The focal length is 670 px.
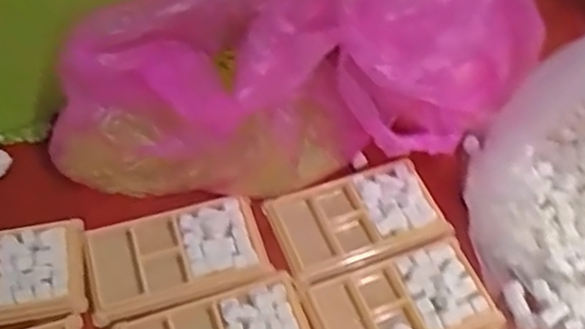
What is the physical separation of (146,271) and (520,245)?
0.946ft

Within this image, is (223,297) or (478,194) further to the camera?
(478,194)

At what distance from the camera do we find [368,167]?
1.930 feet

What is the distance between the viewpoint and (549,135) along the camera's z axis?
0.570 m

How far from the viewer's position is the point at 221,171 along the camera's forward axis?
555 millimetres

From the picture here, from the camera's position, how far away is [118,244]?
1.764ft

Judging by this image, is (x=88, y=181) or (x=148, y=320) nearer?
(x=148, y=320)

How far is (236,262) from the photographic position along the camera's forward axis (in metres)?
0.528

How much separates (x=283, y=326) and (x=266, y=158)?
138mm

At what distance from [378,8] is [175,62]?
0.162 meters

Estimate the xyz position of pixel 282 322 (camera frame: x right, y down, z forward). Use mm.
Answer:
(-8, 118, 503)

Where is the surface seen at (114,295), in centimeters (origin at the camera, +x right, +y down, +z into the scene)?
(-13.4, 9.8, 50.5)

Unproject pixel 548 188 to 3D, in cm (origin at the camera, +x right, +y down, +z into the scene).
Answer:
(20.6, 2.0, 54.6)

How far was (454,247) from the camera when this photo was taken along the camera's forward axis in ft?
1.798

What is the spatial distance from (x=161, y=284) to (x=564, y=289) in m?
0.307

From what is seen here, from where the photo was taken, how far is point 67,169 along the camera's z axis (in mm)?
566

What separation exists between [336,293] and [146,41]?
9.50 inches

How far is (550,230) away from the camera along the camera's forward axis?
1.750ft

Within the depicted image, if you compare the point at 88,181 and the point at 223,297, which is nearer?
the point at 223,297

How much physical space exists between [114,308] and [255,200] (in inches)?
5.75

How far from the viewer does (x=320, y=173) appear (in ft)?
1.882
